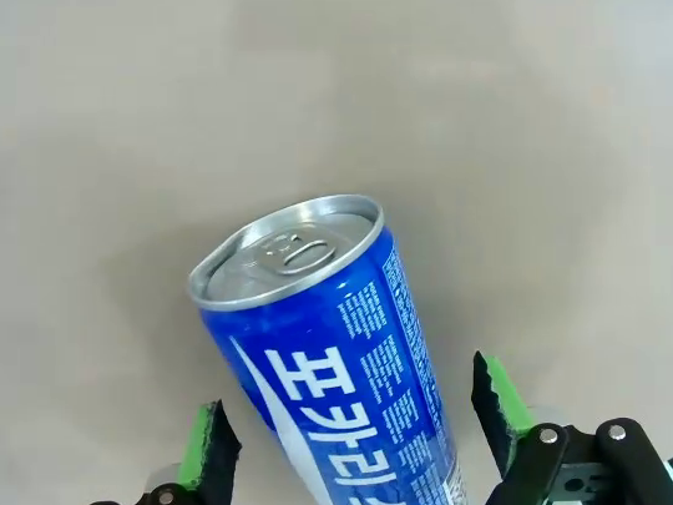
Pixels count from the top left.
1. I'd like the distance from the camera to pixel x=258, y=395.
[A] 10.7 cm
[B] 6.9 cm
A
2. Taking 30 cm as the threshold, is pixel x=531, y=23 beyond it from the camera?
[A] No
[B] Yes
A
3. What's the distance to pixel x=511, y=456 from the camera position?
[A] 16.0 cm
[B] 9.5 cm
B
4. Pixel x=580, y=70 and pixel x=303, y=294: which of them is farther from the lens?
[A] pixel x=580, y=70
[B] pixel x=303, y=294
A
5. Need to know the nearer one: pixel x=398, y=383 or pixel x=89, y=450.
[A] pixel x=398, y=383
[B] pixel x=89, y=450
A
